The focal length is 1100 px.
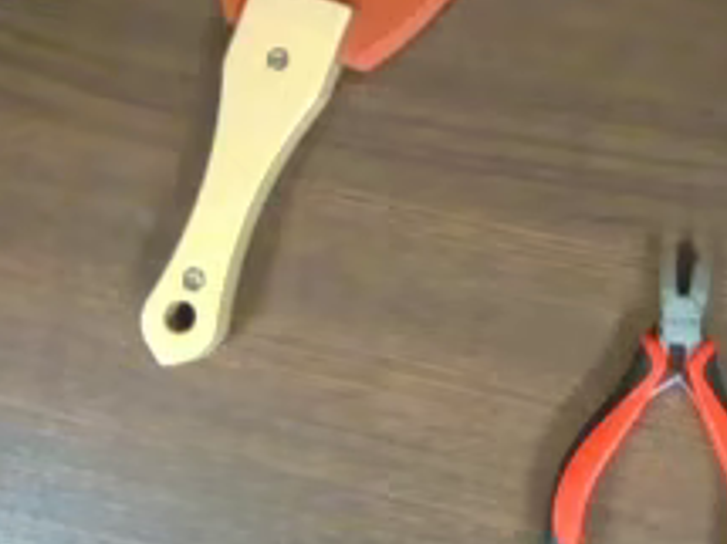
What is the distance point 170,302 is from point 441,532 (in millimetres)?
114

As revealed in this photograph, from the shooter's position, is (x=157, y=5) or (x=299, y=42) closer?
(x=299, y=42)

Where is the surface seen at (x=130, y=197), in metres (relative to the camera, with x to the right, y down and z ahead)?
(-0.078, -0.026, 0.386)

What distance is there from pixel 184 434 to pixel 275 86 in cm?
12.0

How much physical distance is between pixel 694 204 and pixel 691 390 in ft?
0.195

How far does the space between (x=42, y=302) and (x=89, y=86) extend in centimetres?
7.6

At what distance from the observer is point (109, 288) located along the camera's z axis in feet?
1.270

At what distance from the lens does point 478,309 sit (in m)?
0.361

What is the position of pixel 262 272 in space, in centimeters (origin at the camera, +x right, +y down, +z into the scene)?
(-3.3, -0.1, 37.6)

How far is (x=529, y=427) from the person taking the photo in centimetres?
35.7

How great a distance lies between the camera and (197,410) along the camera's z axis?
0.381 metres

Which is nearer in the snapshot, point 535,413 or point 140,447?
point 535,413

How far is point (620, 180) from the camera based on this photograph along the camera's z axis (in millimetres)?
351

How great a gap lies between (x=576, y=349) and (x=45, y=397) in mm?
180

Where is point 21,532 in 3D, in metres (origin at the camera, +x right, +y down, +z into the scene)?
(-0.112, 0.086, 0.393)

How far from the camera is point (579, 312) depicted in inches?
13.93

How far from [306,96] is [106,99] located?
76mm

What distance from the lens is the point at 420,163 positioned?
0.365 metres

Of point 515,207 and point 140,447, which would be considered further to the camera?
point 140,447

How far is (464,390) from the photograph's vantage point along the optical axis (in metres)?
0.362

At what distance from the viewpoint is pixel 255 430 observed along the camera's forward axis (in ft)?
1.235
